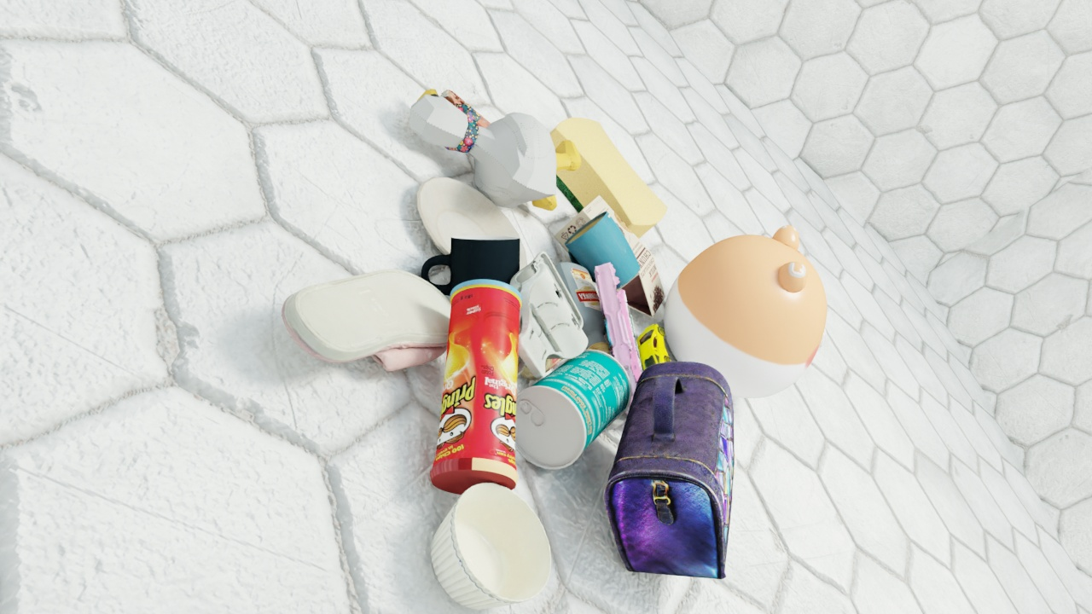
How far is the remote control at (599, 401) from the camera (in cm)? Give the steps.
Edge pixels: (578, 357), (612, 420)
Actual span across the line of sight ≈ 9.8 cm
Span in pixels = √((612 - 578)² + (420 - 357)²) = 72 px
Focal length ≈ 780 px
Distance = focal length · actual span / span in pixels = 780 · 9.8 / 72 = 106.2 cm
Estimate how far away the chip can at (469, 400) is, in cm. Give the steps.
Edge pixels: (476, 279), (472, 486)
Actual span across the line of sight ≈ 21.7 cm
Span in pixels = √((476 - 472)² + (486 - 279)²) = 207 px
Distance = focal length · actual span / span in pixels = 780 · 21.7 / 207 = 81.8 cm
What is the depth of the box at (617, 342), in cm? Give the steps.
Edge pixels: (601, 264), (633, 397)
Actual span across the line of sight ≈ 19.8 cm
Span in pixels = √((633 - 601)² + (397 - 264)²) = 137 px
Distance = focal length · actual span / span in pixels = 780 · 19.8 / 137 = 112.7 cm
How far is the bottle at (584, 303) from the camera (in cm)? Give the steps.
Edge pixels: (570, 261), (604, 343)
Actual span across the line of sight ≈ 13.0 cm
Span in pixels = √((604 - 570)² + (343 - 261)²) = 89 px
Distance = focal length · actual span / span in pixels = 780 · 13.0 / 89 = 113.9 cm
